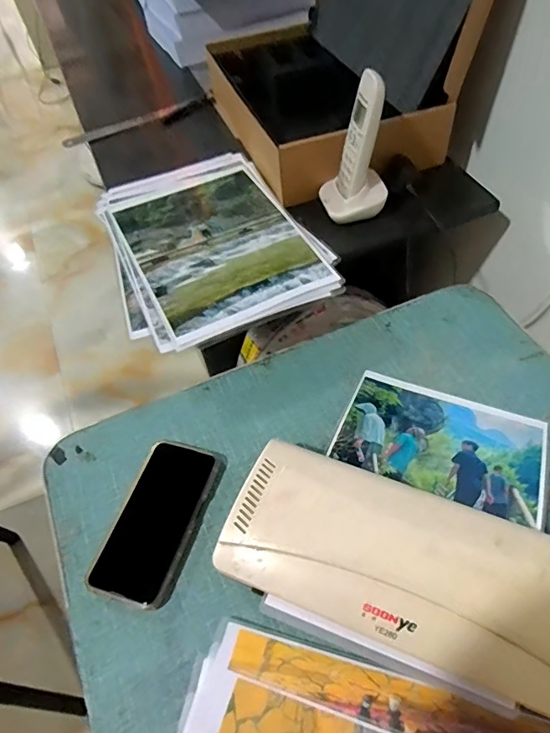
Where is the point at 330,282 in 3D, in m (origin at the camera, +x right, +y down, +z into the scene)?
(0.067, -0.097, 0.586)

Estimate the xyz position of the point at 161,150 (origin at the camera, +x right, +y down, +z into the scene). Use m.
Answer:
(-0.201, -0.380, 0.917)

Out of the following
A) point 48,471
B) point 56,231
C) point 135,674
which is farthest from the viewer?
point 56,231

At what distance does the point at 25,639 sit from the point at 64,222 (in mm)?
1325

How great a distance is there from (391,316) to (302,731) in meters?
0.466

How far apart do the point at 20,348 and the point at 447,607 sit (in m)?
1.331

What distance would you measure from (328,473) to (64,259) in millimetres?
1380

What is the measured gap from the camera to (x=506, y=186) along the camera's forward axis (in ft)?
2.420

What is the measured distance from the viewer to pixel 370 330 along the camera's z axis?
61.6 cm

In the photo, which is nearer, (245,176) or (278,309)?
(278,309)

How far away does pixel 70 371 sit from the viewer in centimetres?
120.8

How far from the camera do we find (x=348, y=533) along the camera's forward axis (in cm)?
40.3

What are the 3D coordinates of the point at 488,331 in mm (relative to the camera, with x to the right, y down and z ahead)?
(270, -41, 599)

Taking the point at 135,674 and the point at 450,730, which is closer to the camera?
the point at 450,730

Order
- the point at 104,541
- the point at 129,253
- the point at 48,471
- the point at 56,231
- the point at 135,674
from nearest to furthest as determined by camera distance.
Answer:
1. the point at 135,674
2. the point at 104,541
3. the point at 48,471
4. the point at 129,253
5. the point at 56,231

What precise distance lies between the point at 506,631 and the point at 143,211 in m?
0.670

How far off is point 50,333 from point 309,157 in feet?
3.242

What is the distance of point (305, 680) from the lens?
15.02 inches

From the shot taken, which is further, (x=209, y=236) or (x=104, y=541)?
(x=209, y=236)

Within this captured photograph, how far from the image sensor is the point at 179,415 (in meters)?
0.564

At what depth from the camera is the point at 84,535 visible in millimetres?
486

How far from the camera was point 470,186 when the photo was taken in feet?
2.467

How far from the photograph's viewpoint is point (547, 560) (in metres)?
0.371
